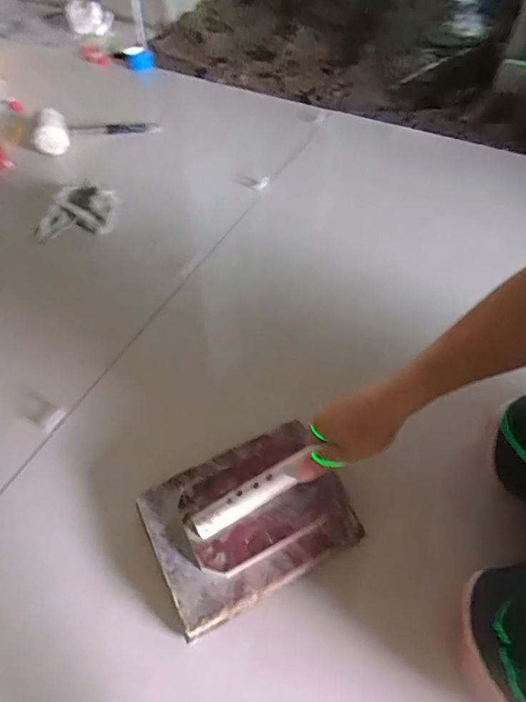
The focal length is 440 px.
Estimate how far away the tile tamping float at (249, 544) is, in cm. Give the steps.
Edge pixels: (161, 573), (337, 475)
Real size ≈ 22.3 cm
Size in pixels = √((337 - 161)² + (573 - 475)²) = 201 px
Depth = focal length · real size / size in pixels = 440 · 22.3 / 201 = 48.8 cm
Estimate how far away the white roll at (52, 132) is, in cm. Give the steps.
Edge pixels: (50, 107), (50, 156)
Real size ≈ 11.1 cm
Size in pixels = 156 - 107 = 49 px
Depth = focal length · real size / size in pixels = 440 · 11.1 / 49 = 99.7 cm
